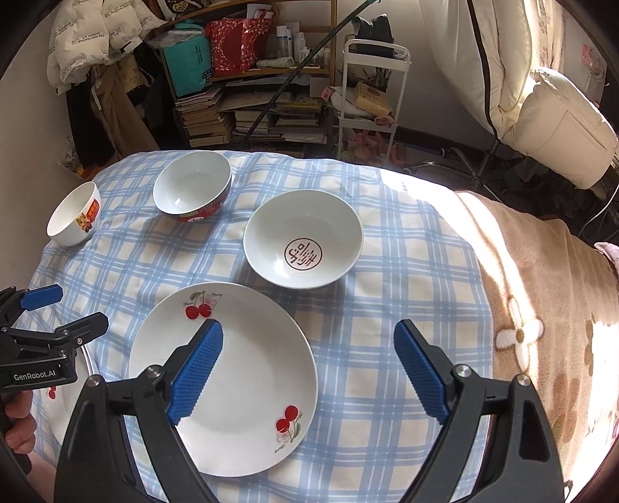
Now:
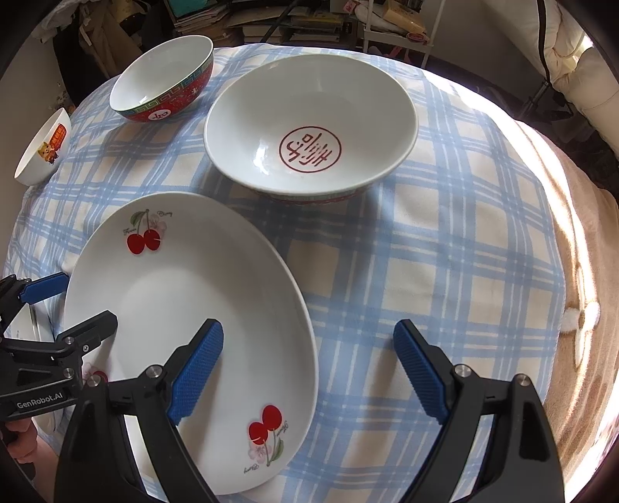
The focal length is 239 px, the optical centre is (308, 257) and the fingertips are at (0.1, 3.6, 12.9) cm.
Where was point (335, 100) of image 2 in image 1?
[317, 221]
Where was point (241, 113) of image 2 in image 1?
[261, 232]
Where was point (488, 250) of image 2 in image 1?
[418, 304]
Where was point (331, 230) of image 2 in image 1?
[318, 304]
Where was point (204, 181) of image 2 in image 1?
[239, 275]
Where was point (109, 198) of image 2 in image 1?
[160, 277]
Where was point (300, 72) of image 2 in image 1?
[296, 202]
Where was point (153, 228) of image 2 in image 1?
[206, 303]
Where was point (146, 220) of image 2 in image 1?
[202, 297]
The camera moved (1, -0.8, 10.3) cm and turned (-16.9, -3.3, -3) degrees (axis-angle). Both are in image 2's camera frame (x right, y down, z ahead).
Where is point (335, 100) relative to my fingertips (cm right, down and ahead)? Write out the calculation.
In image 1: (317, 221)
Lens distortion: too large to triangulate
Depth ≈ 13.4 cm
Right of the camera ≈ 1.8 cm
Down from the camera ≈ -10.5 cm
Offset = (right, down, depth) - fingertips = (1.8, -10.5, 13.4) - (0.1, 3.6, 12.9) = (1.7, -14.1, 0.5) cm
Between the fingers? no
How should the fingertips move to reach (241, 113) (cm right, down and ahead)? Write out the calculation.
In image 1: (261, 232)
Lens distortion: too large to triangulate
Depth ≈ 12.7 cm
Right of the camera ≈ -4.2 cm
Down from the camera ≈ -9.1 cm
Offset = (right, down, depth) - fingertips = (-4.2, -9.1, 12.7) - (0.1, 3.6, 12.9) = (-4.3, -12.7, -0.2) cm
Between the fingers? no
